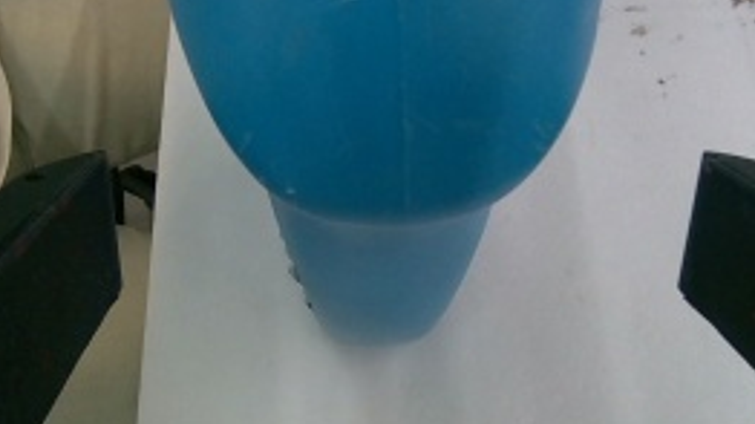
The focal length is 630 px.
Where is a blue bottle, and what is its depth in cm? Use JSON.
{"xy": [378, 12], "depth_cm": 6.0}
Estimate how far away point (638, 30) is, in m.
0.237
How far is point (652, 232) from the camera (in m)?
0.204
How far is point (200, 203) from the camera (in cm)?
21.7
